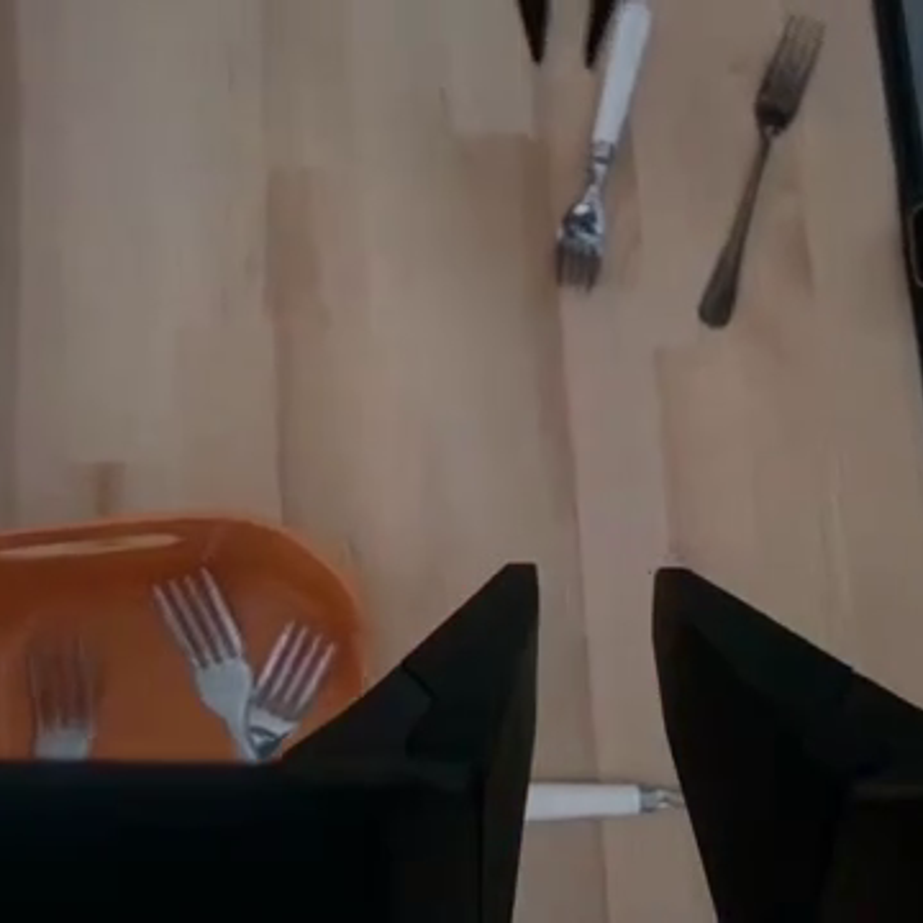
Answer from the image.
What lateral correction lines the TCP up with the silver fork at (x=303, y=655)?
11.4 cm to the left.
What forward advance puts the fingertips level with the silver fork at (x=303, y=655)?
Roughly 22.5 cm.
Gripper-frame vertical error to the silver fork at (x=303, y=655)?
14.9 cm down.
